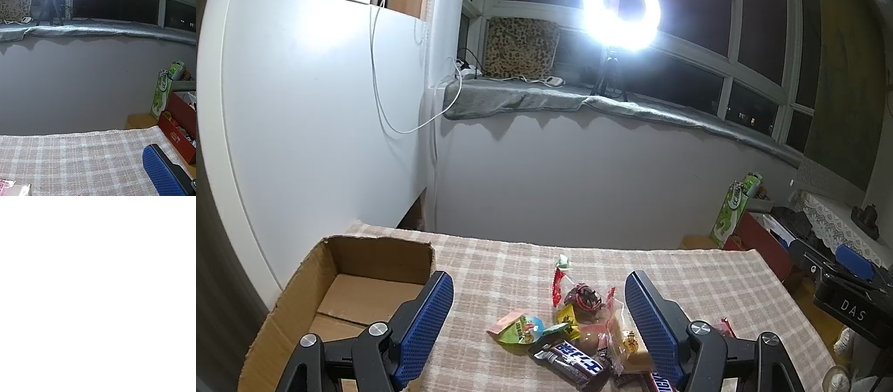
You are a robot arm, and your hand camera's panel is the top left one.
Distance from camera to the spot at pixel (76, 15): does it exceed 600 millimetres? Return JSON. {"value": true}
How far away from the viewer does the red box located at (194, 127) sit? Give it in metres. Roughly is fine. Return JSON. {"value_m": 0.67}
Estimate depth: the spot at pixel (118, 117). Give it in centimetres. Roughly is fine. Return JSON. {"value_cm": 95}
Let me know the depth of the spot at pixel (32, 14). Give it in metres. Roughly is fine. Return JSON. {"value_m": 1.15}
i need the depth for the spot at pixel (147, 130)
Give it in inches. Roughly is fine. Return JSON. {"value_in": 18}
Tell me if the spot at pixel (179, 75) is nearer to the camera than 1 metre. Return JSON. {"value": true}
